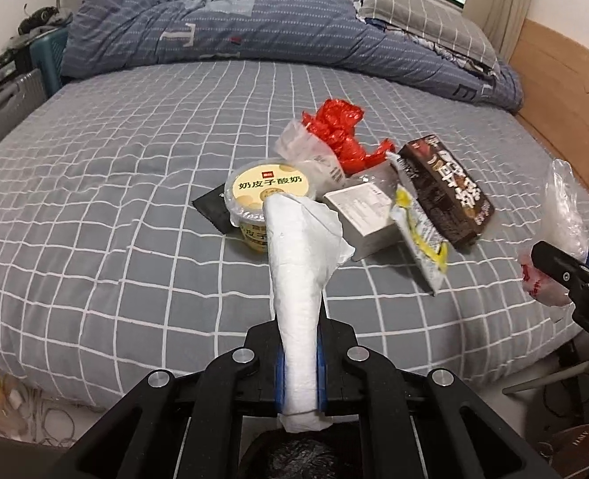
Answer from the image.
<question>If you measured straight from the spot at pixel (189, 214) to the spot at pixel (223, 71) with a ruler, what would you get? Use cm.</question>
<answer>approximately 62.9 cm</answer>
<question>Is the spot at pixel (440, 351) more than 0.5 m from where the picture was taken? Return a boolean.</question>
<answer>false</answer>
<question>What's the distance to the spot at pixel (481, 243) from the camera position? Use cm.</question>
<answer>approximately 32.8 cm</answer>
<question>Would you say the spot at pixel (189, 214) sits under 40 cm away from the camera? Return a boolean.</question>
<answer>true</answer>
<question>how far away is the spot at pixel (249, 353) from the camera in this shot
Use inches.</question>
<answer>approximately 3.0 in</answer>
